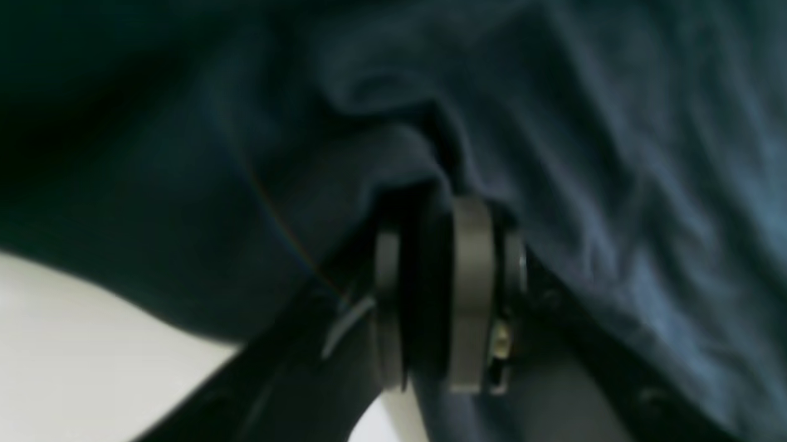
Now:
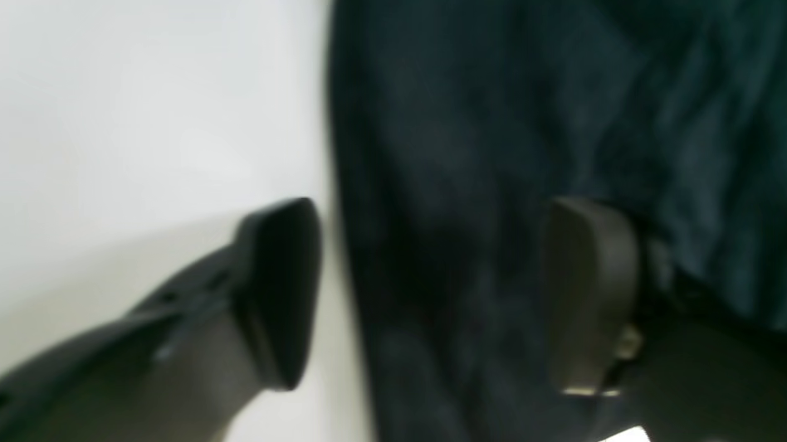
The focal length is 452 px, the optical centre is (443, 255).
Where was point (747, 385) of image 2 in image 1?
on the gripper
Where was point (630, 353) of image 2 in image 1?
on the gripper
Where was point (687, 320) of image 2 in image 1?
on the gripper
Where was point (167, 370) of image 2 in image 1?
on the gripper
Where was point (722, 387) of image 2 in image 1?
on the gripper
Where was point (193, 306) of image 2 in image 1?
on the gripper
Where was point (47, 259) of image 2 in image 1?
out of view
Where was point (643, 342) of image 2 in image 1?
on the gripper
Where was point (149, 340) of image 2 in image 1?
on the gripper
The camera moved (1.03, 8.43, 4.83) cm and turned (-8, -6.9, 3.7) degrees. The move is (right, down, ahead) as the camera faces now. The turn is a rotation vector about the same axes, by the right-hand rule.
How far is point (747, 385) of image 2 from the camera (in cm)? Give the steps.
In image 1: it moves with the camera, so can't triangulate
Depth by eye ≈ 6.1 cm
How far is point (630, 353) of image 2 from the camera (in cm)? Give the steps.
In image 1: it moves with the camera, so can't triangulate
Depth by eye ≈ 8.1 cm
